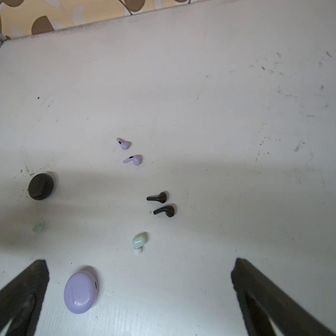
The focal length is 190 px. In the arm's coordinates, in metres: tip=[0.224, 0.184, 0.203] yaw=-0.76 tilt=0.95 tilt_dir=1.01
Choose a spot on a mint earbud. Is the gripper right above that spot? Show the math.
Mint earbud: at (139, 241)
Spot straight below the gripper: (177, 264)
Offset right in the picture ≈ -0.052 m
Offset up in the picture ≈ 0.030 m
Picture right, in the arm's axes = (cos(yaw), sin(yaw)) = (cos(-0.76), sin(-0.76)) = (0.725, -0.689)
Picture up, in the arm's axes = (-sin(yaw), cos(yaw)) = (0.689, 0.725)
Move = offset right · picture right + offset up · picture up = -0.052 · (0.725, -0.689) + 0.030 · (0.689, 0.725) = (-0.017, 0.058) m
Goal = tip + move = (0.224, 0.184) + (-0.017, 0.058) = (0.207, 0.242) m
Distance to move = √((-0.017)² + 0.058²) = 0.060 m
Lined up (within 0.02 m)? 0.060 ≥ 0.02, so no
